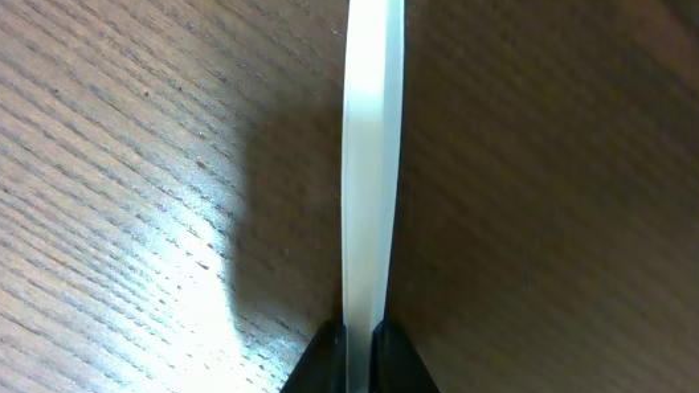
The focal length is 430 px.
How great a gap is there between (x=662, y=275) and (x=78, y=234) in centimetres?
12.9

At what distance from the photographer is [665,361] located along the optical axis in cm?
10.0

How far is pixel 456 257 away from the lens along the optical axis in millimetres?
93

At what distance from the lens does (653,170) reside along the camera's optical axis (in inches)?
3.45

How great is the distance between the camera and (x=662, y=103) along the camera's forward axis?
0.084 meters

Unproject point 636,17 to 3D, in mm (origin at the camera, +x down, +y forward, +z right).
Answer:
(-34, 80, 55)

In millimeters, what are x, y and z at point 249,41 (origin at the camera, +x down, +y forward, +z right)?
(-30, 82, -19)

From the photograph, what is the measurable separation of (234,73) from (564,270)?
0.267 feet

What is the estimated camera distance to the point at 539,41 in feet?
0.267

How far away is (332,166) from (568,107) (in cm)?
4.9

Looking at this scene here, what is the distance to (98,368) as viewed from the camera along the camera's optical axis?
10.2cm

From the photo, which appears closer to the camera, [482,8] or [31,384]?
[482,8]

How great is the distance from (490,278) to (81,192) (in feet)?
0.295

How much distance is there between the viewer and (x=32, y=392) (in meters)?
0.104

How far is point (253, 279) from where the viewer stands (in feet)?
0.313

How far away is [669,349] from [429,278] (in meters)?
0.060

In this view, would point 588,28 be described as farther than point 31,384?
No

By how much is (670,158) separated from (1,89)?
0.448 feet

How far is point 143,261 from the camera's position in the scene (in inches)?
3.73

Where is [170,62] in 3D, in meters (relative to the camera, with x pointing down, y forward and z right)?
(-0.026, 0.084, -0.035)
